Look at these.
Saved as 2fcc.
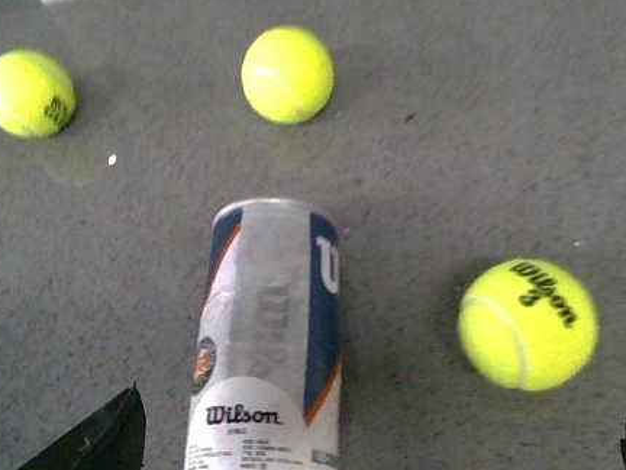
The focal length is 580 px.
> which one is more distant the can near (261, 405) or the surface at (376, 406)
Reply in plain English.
Given the can near (261, 405) and the surface at (376, 406), the farther one from the lens is the surface at (376, 406).
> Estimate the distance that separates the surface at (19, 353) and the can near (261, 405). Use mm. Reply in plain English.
A string stretched from the surface at (19, 353) to the can near (261, 405) would measure 225 millimetres.
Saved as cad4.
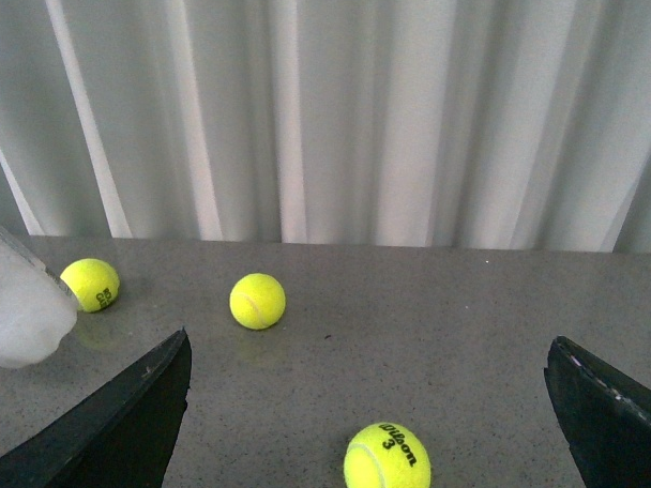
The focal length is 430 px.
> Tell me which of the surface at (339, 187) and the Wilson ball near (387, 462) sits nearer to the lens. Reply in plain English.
For the surface at (339, 187) versus the Wilson ball near (387, 462), closer to the camera is the Wilson ball near (387, 462).
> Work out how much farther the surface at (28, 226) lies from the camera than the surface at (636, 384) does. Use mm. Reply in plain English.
The difference in camera distance, the surface at (28, 226) minus the surface at (636, 384), is 668 millimetres.
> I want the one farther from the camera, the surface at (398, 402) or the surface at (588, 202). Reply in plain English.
Between the surface at (398, 402) and the surface at (588, 202), the one lying at greater depth is the surface at (588, 202).
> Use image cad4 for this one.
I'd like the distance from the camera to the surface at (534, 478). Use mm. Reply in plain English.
The surface at (534, 478) lies at roughly 365 millimetres from the camera.
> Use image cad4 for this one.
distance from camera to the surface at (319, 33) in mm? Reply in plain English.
In camera coordinates, the surface at (319, 33) has a depth of 564 millimetres.
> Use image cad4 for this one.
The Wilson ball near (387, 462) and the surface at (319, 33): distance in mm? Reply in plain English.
A string stretched from the Wilson ball near (387, 462) to the surface at (319, 33) would measure 510 millimetres.
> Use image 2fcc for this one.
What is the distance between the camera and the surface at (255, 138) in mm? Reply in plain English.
The surface at (255, 138) lies at roughly 464 millimetres from the camera.
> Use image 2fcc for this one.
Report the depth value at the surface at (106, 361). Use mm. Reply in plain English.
The distance between the lens and the surface at (106, 361) is 373 millimetres.
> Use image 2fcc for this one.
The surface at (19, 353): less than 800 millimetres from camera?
Yes.
